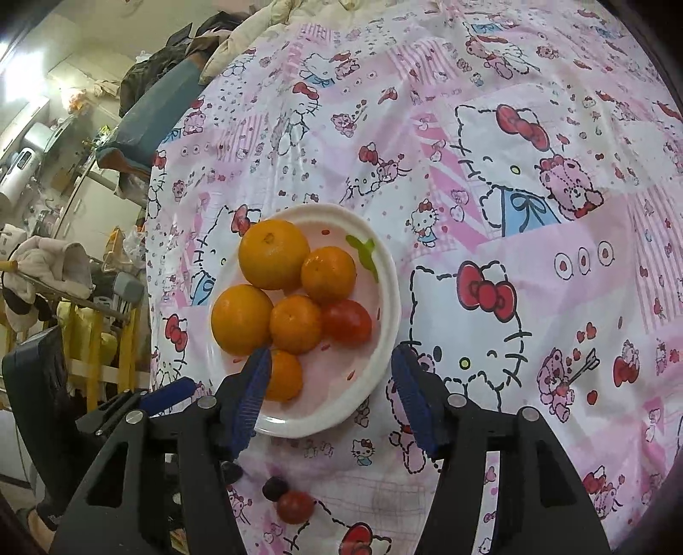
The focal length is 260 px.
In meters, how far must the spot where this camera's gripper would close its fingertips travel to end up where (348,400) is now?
0.052

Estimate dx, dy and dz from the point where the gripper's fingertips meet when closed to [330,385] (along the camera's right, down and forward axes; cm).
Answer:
(-0.1, 3.9, 5.8)

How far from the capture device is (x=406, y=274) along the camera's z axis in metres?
0.176

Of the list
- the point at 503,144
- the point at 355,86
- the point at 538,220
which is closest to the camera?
the point at 538,220

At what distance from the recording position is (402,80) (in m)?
0.227

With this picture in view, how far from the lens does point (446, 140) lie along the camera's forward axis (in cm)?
18.7

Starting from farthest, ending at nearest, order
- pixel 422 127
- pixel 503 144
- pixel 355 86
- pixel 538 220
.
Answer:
1. pixel 355 86
2. pixel 422 127
3. pixel 503 144
4. pixel 538 220

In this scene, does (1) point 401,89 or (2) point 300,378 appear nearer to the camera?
(2) point 300,378

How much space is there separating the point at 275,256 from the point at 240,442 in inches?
6.02

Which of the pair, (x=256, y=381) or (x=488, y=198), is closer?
(x=256, y=381)

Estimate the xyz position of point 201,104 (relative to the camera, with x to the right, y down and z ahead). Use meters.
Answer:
(-0.252, -0.351, 0.380)

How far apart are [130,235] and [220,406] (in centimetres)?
209.7

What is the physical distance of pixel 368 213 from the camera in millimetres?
220

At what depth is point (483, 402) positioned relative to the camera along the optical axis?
12.8cm

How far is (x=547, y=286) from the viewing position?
0.126 m

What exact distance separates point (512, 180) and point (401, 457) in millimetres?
215

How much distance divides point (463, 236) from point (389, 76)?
24.5 cm

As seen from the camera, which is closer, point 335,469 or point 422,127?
point 335,469

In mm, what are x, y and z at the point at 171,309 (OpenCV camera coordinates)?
(-202, 32, 290)

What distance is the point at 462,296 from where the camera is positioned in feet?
0.515

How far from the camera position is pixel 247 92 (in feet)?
1.298

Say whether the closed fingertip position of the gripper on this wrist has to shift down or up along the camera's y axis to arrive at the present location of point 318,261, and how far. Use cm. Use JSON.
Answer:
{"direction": "up", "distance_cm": 5.3}

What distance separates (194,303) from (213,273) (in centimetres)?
4.2

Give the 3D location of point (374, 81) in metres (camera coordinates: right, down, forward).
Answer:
(0.056, -0.264, 0.266)

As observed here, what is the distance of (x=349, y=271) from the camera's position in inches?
7.48

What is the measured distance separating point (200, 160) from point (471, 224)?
431 mm

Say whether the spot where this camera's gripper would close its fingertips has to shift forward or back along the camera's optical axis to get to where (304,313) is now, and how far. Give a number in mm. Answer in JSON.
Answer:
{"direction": "forward", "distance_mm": 63}
